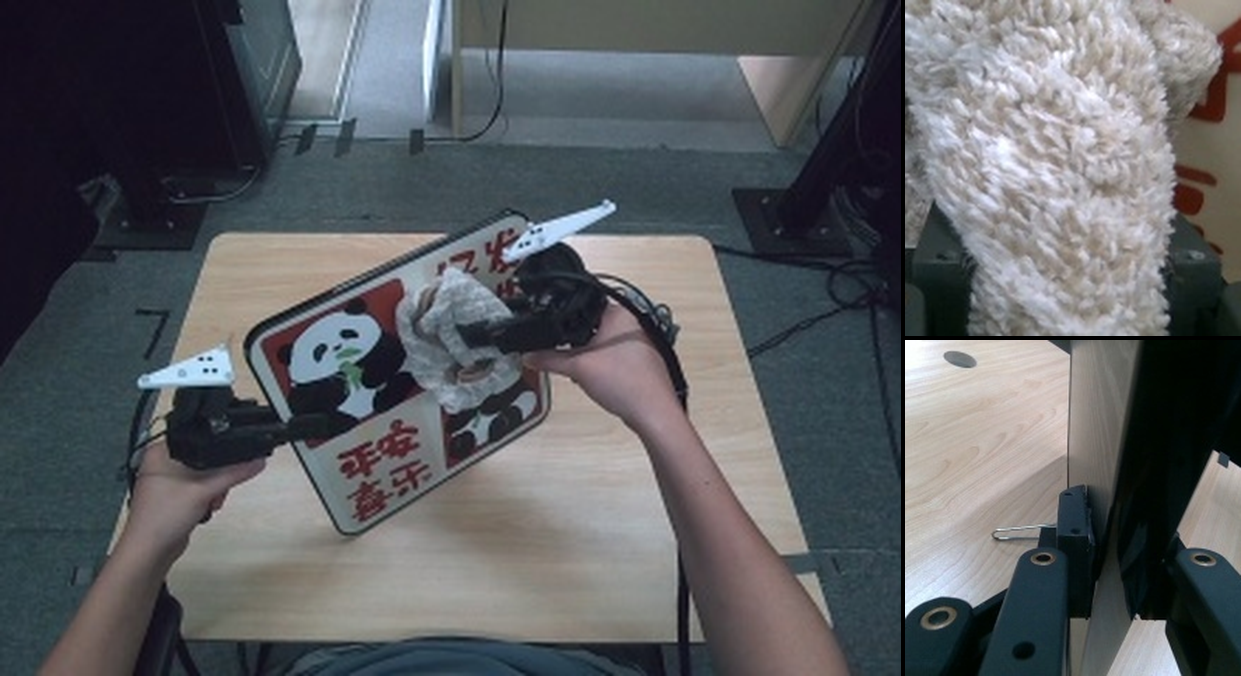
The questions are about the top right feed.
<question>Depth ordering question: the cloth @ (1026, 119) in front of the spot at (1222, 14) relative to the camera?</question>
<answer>Yes.</answer>
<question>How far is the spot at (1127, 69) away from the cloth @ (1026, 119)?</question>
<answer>18 mm.</answer>
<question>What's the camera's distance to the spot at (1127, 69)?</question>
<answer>80 mm.</answer>
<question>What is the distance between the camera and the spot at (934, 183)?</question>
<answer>82 mm.</answer>
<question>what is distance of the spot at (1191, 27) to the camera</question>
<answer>87 mm.</answer>
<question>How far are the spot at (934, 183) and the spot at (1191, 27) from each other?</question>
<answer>52 mm.</answer>
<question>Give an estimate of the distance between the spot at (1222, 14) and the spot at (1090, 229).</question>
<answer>52 mm.</answer>
